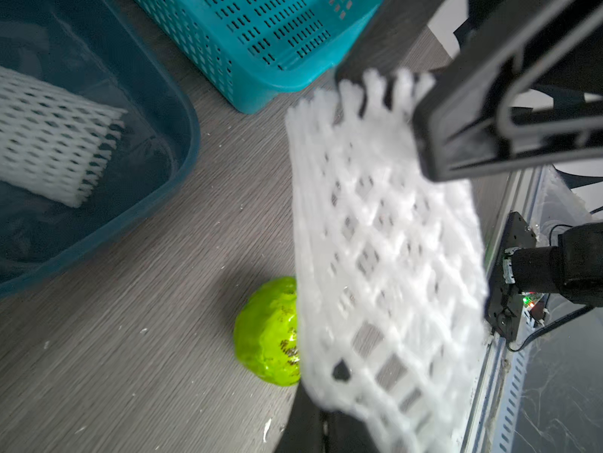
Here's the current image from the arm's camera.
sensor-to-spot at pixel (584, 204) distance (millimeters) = 533
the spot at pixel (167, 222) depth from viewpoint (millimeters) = 221
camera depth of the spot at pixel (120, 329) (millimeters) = 198
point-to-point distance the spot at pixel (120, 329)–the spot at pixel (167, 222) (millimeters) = 80
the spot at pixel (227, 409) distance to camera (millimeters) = 214
